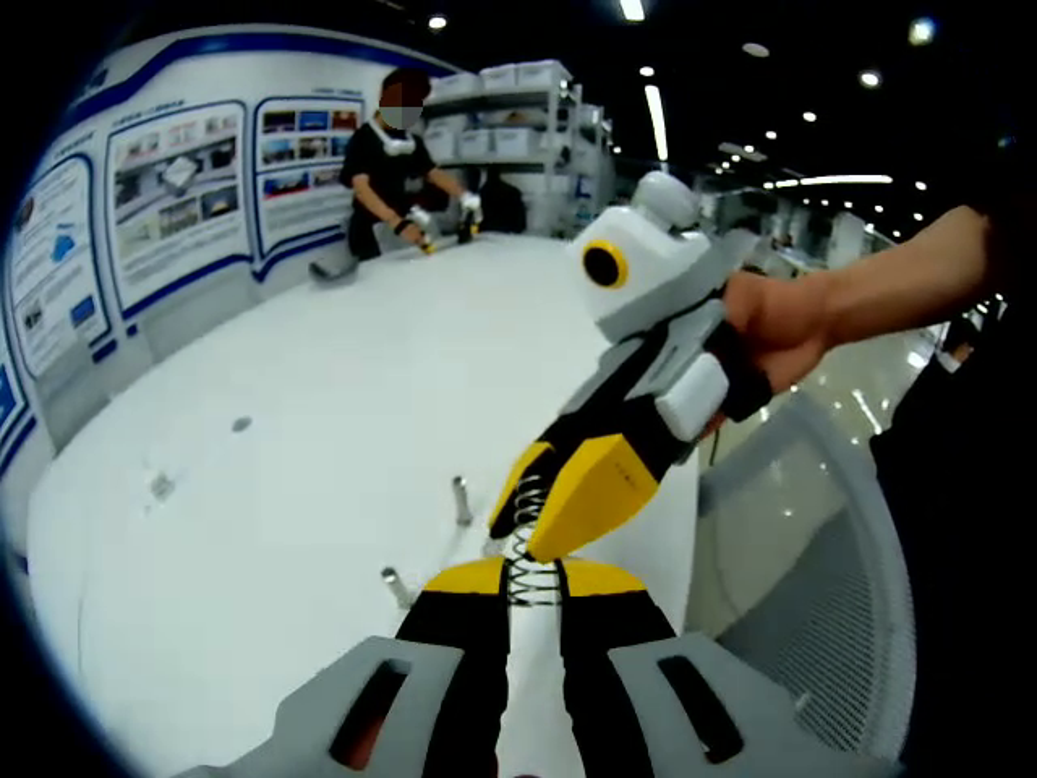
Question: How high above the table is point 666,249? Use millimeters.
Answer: 252

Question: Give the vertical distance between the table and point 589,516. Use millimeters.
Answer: 178

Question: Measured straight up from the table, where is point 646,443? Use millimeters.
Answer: 195

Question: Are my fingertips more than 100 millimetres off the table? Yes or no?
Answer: Yes.

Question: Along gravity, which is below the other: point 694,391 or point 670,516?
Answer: point 670,516

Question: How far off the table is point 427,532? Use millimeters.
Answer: 0

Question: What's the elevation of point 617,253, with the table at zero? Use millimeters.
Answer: 245

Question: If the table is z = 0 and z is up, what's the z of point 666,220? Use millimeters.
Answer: 265

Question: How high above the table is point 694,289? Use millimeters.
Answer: 237

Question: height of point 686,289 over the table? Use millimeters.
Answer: 236

